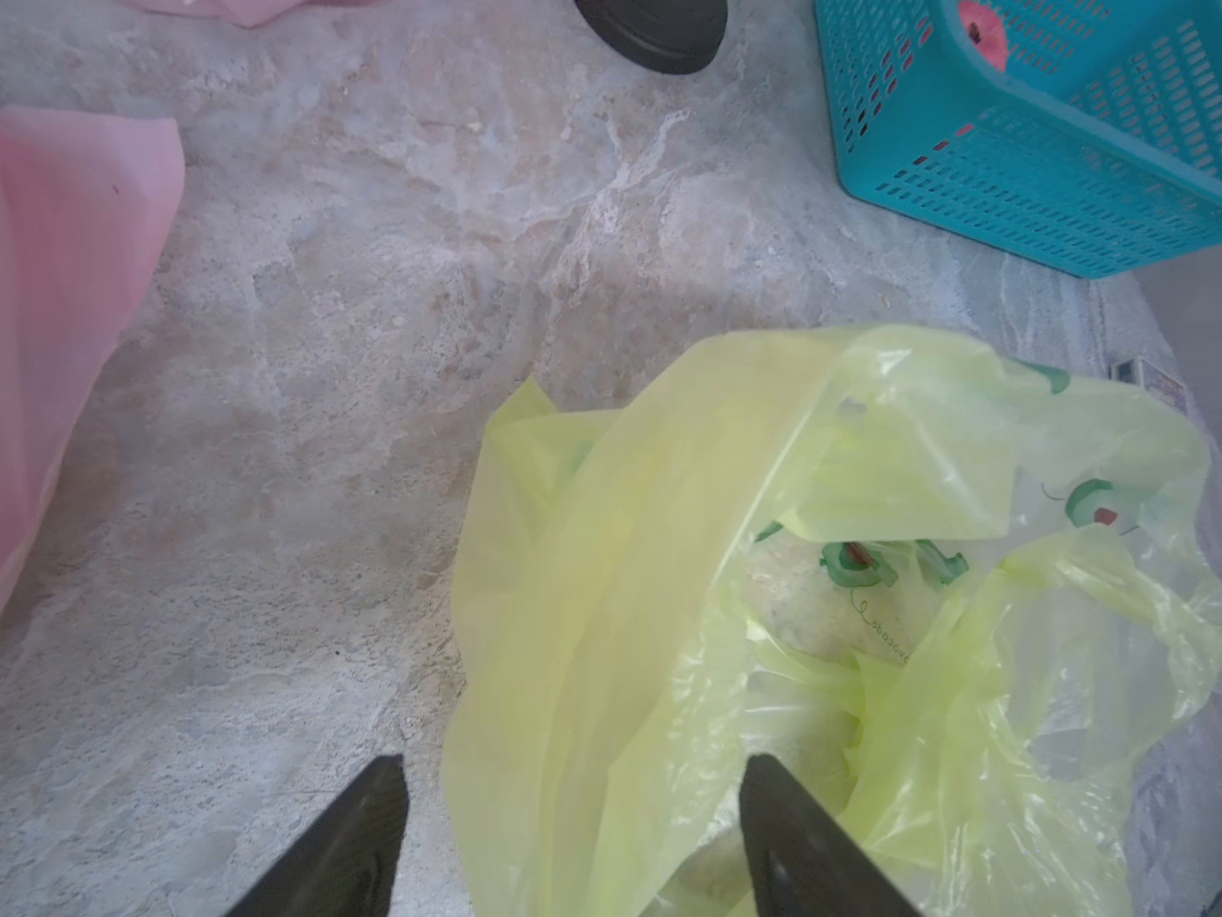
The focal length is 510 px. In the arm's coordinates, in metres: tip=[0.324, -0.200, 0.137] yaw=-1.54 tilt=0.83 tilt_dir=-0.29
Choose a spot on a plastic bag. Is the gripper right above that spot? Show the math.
Plastic bag: at (860, 558)
Spot straight below the gripper: (480, 705)
Offset right in the picture ≈ 0.199 m
Offset up in the picture ≈ 0.063 m
Picture right, in the arm's axes = (cos(yaw), sin(yaw)) = (cos(-1.54), sin(-1.54)) = (0.031, -1.000)
Picture up, in the arm's axes = (-sin(yaw), cos(yaw)) = (1.000, 0.031)
Move = offset right × picture right + offset up × picture up = 0.199 × (0.031, -1.000) + 0.063 × (1.000, 0.031) = (0.069, -0.197) m
Target = tip + move = (0.324, -0.200) + (0.069, -0.197) = (0.393, -0.397) m
Length of the move = √(0.069² + (-0.197)²) = 0.209 m
Lined up (within 0.02 m)? 0.209 ≥ 0.02, so no
